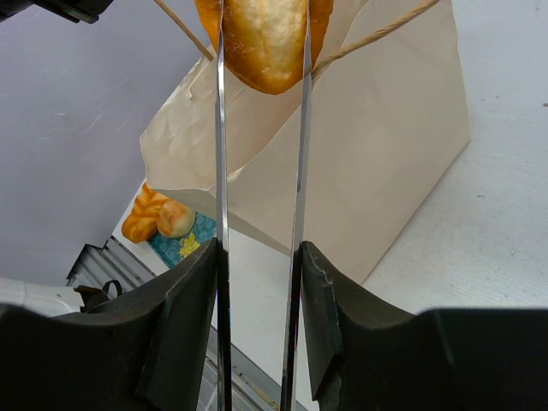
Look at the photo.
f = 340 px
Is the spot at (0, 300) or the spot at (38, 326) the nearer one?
The spot at (38, 326)
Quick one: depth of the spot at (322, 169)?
Approx. 27.4cm
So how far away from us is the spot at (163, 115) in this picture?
Approx. 28.0cm
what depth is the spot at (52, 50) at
Approx. 65.8cm
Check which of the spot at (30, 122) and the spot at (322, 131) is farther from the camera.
The spot at (30, 122)
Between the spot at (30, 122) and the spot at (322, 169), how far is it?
Approx. 68.1cm
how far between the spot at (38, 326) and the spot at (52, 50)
Approx. 81.5cm
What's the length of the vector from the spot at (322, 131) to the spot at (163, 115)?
Approx. 13.3cm
